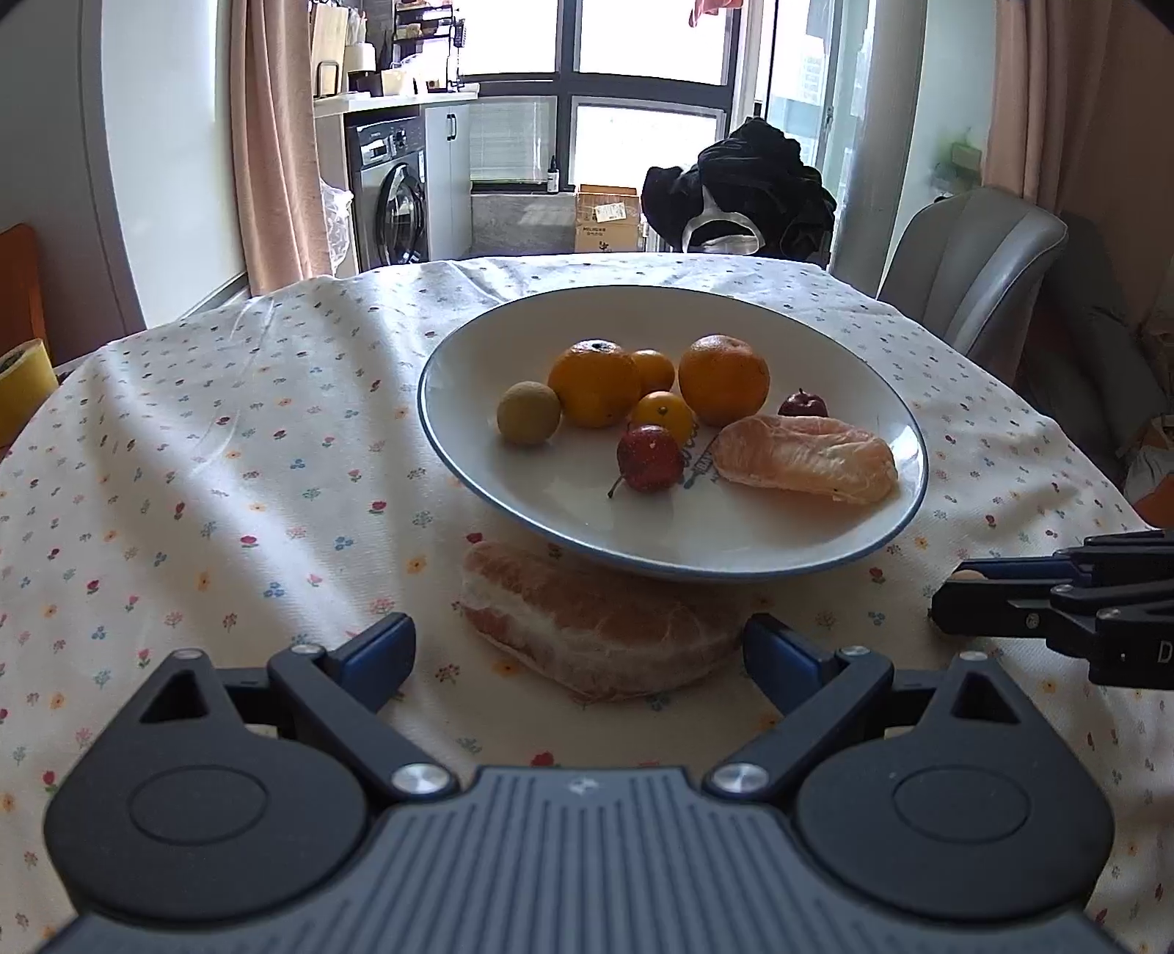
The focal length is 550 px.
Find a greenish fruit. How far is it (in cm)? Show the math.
Location: (527, 409)
Opposite edges: (529, 381), (529, 445)
Apparent size = 445 - 381 = 64 px
Actual size ≈ 2.6 cm
Depth = focal length × actual size / apparent size = 550 × 2.6 / 64 = 22.3 cm
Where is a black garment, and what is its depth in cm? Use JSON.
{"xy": [752, 173], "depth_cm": 100.1}
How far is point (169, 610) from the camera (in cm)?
15.3
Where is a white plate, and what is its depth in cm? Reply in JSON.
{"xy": [711, 528], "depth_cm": 19.8}
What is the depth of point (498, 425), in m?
0.21
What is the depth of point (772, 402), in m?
0.26
